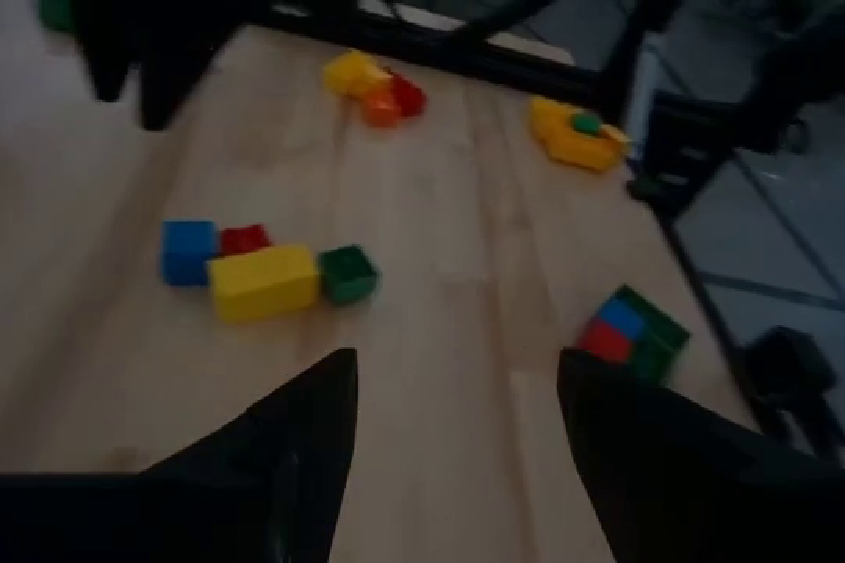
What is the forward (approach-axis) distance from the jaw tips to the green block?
About 221 millimeters
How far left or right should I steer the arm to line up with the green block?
Left by 57 millimeters
